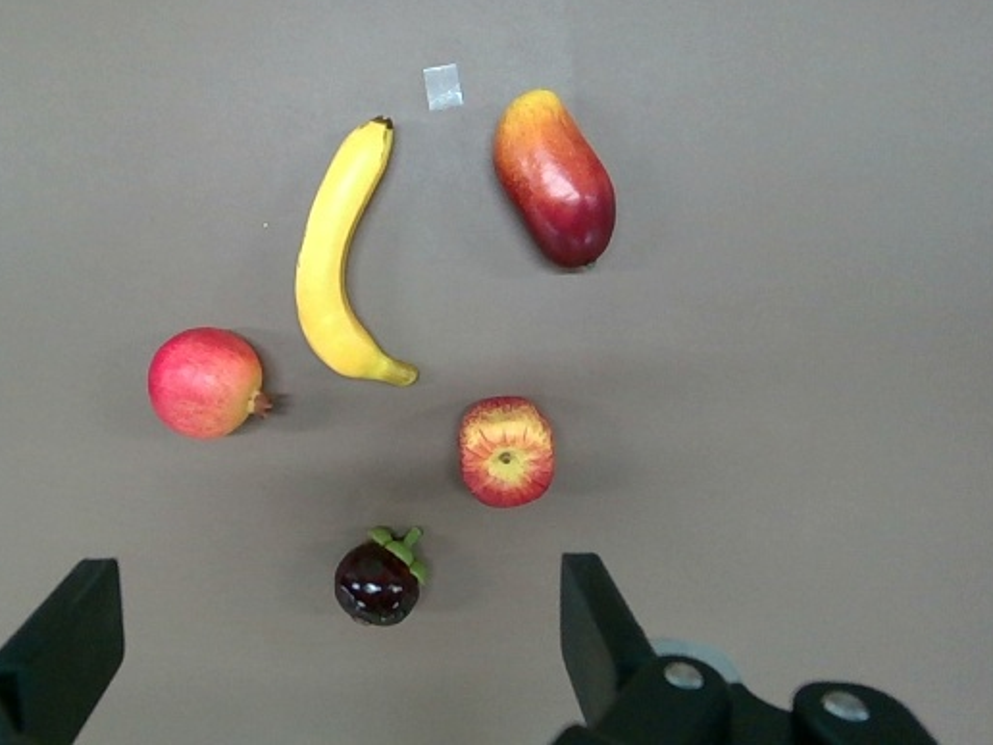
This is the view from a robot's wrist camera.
1. Estimate the elongated red-yellow fruit at column 547, row 166's real width, not how big it looks in the image.
[a] 3.8 cm [b] 6.1 cm
b
2. From this vantage point, how far off is the elongated red-yellow fruit at column 547, row 166?
[a] 47.8 cm [b] 14.3 cm [c] 26.1 cm
a
3. length the elongated red-yellow fruit at column 547, row 166 please
[a] 5.5 cm [b] 11.7 cm
b
